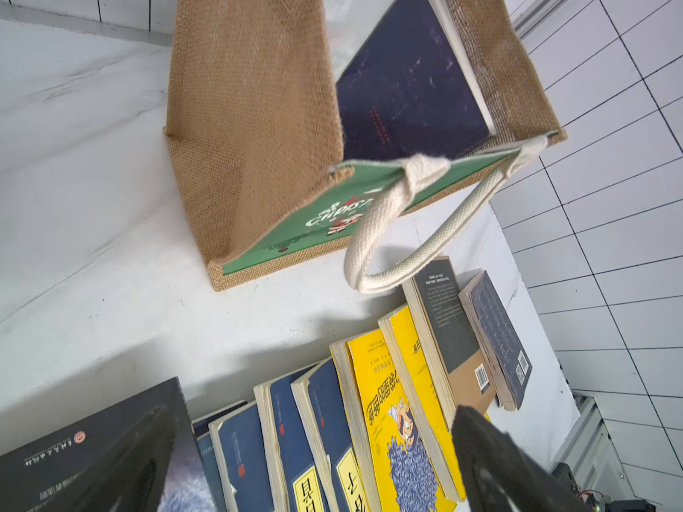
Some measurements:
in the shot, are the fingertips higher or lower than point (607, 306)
lower
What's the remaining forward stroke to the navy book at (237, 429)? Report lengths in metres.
approximately 0.088 metres
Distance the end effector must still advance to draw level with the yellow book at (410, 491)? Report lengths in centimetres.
approximately 10.4 centimetres
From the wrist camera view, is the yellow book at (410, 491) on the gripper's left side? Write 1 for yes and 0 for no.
0
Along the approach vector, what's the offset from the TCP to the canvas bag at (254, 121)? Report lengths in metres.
approximately 0.130 metres
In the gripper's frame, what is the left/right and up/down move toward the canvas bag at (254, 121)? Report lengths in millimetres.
left: 32 millimetres / up: 78 millimetres
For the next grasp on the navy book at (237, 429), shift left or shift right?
left
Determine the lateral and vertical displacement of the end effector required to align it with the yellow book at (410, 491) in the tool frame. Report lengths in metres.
right: 0.108 metres / down: 0.255 metres
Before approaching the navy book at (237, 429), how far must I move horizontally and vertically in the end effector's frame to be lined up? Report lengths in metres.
left: 0.057 metres / down: 0.136 metres
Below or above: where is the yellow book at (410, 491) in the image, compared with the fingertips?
below
